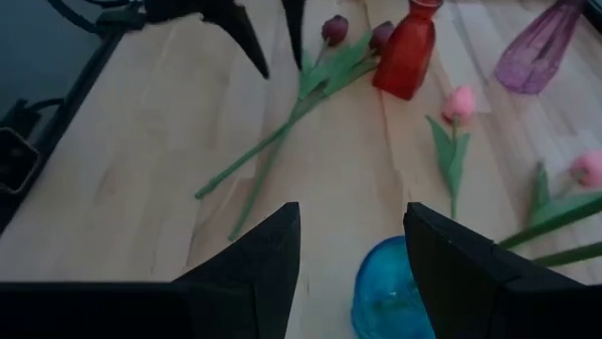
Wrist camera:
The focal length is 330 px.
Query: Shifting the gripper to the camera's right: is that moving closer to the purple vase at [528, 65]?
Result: Yes
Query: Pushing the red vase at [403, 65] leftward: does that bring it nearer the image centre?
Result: Yes
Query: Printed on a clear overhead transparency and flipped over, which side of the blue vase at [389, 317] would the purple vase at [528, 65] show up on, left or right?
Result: Left
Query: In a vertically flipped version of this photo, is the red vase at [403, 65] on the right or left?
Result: Right
